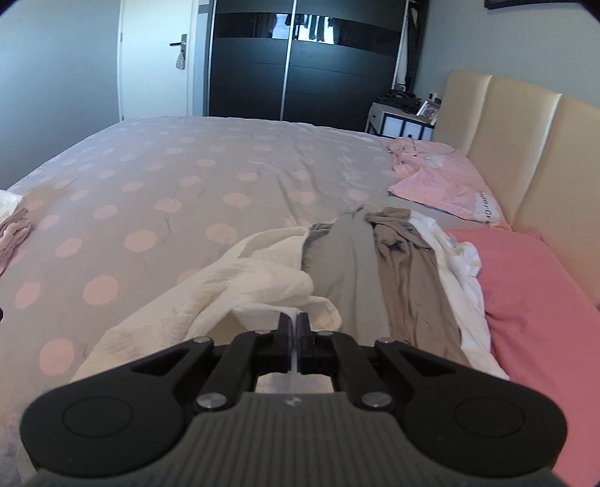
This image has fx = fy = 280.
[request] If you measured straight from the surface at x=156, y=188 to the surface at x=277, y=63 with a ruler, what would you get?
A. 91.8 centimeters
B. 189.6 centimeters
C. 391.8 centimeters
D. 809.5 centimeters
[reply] B
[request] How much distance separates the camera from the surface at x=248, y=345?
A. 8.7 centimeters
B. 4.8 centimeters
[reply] A
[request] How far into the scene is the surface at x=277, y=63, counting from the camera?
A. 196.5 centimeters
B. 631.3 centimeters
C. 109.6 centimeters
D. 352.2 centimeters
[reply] A
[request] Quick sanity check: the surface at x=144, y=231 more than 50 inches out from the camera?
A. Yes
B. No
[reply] B
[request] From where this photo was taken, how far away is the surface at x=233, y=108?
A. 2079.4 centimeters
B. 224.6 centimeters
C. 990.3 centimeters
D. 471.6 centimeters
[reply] B
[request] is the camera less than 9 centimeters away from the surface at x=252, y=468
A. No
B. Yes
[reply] B
